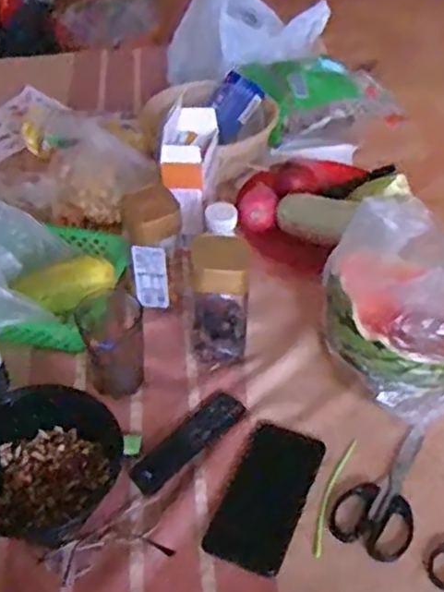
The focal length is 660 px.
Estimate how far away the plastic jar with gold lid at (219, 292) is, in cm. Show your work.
Edge pixels: (219, 234), (219, 367)
Actual span across the line of sight ≈ 15.2 cm
Span in the image = 367 - 234 = 133 px
Distance = focal length * actual span / span in the image = 660 * 15.2 / 133 = 75.4 cm
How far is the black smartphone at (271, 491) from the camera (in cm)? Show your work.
Edge pixels: (295, 431), (238, 567)
Actual span across the line of sight ≈ 15.0 cm
Span in the image = sqrt((295 - 238)^2 + (567 - 431)^2) = 147 px
Distance = focal length * actual span / span in the image = 660 * 15.0 / 147 = 67.3 cm
